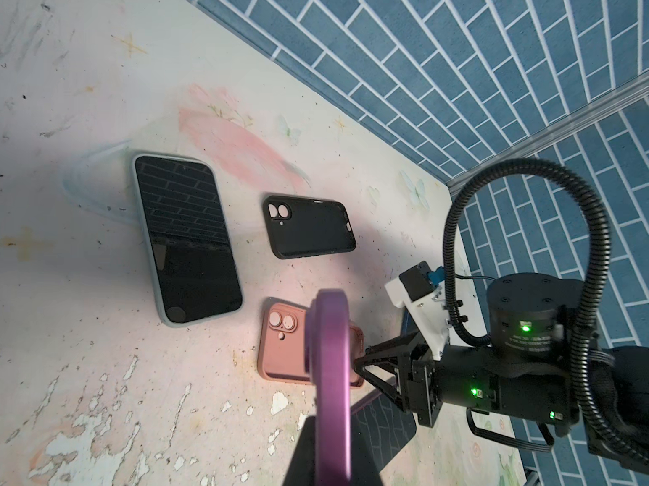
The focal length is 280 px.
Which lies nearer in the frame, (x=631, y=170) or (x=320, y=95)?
(x=320, y=95)

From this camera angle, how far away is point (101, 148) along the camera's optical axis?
0.252 m

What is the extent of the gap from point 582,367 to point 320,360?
8.70 inches

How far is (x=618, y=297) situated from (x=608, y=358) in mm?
549

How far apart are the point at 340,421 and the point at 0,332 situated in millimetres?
236

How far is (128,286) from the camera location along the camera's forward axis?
0.228 m

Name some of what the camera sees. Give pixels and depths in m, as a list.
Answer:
- pale case [153,252]: 0.240 m

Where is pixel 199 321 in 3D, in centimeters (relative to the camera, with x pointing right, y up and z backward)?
(-11.1, -6.6, -24.9)

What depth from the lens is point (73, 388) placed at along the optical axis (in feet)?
0.609

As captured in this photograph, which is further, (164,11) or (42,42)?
(164,11)

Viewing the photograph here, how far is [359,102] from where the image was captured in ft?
1.950

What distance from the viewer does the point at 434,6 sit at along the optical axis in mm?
453

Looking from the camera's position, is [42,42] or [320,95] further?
[320,95]

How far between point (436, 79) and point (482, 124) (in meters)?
0.204

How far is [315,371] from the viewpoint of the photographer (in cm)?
6.0

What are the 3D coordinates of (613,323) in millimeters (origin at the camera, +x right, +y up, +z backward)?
(620, -161, -582)

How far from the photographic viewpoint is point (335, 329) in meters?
0.061

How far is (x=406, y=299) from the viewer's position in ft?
0.907
